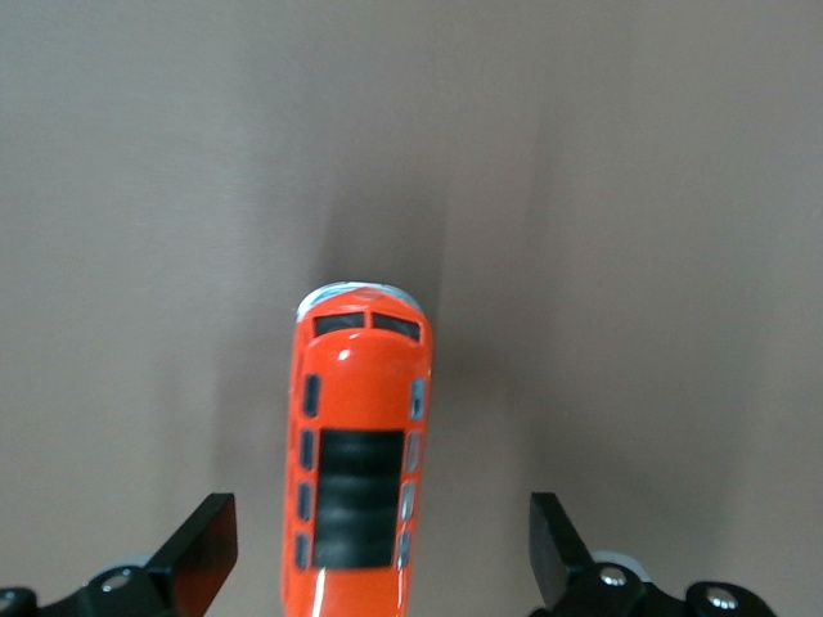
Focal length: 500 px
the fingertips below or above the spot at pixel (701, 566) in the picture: above
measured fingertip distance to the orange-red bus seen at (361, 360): 5.0 centimetres
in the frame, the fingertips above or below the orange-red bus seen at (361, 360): below
